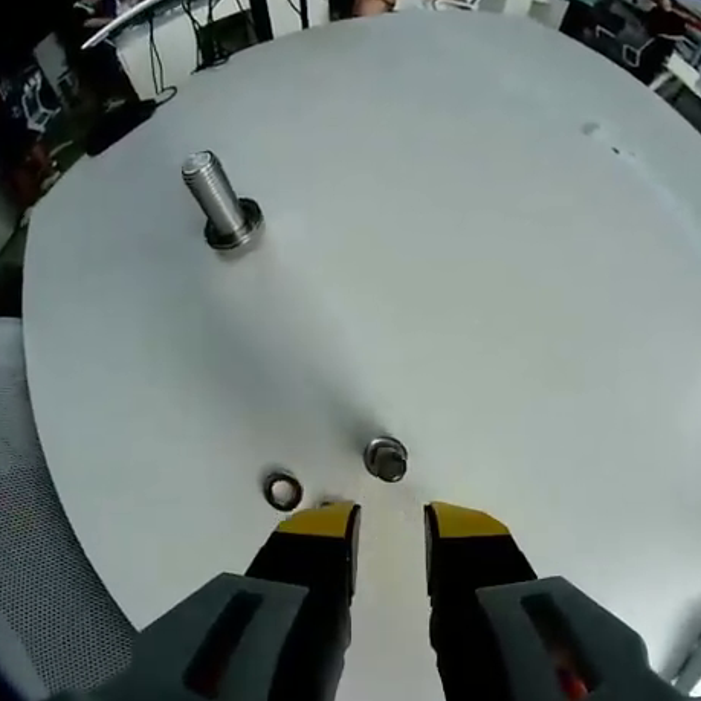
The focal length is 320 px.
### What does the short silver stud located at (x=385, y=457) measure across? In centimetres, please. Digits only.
1.9

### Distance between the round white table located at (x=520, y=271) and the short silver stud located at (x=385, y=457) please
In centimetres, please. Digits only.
12.5

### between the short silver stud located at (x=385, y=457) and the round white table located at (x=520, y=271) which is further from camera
round white table

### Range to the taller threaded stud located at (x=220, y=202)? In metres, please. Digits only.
0.128

